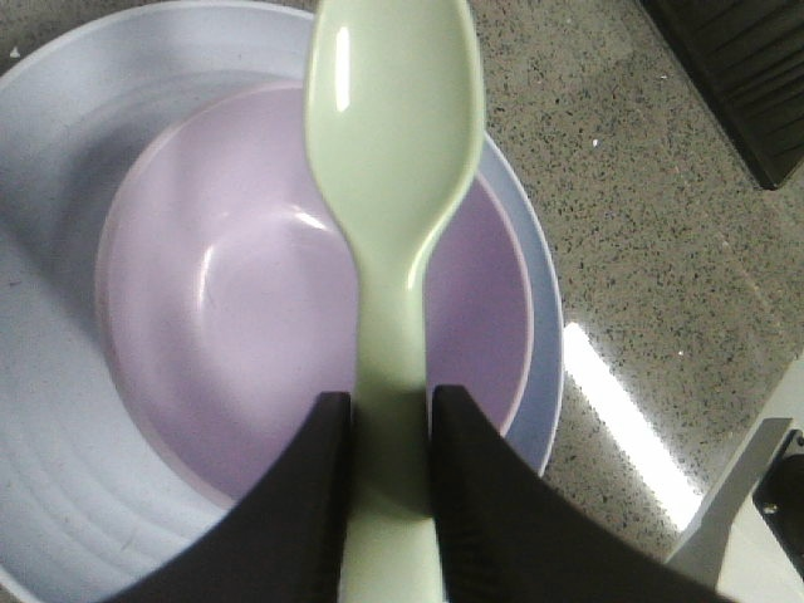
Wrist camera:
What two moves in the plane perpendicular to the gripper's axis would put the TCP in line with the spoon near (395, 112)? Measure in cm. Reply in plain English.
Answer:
It's 0.1 cm to the right and 5.6 cm up in the gripper's frame.
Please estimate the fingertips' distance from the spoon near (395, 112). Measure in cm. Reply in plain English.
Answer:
About 6.4 cm straight-line.
